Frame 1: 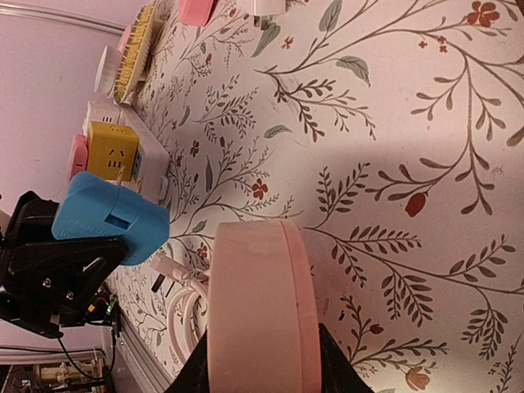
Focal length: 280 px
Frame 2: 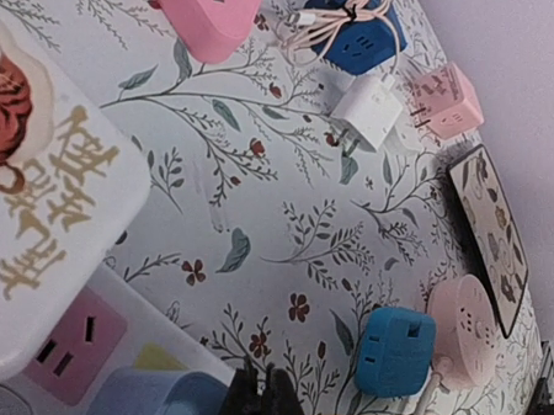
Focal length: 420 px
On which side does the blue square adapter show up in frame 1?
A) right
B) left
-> B
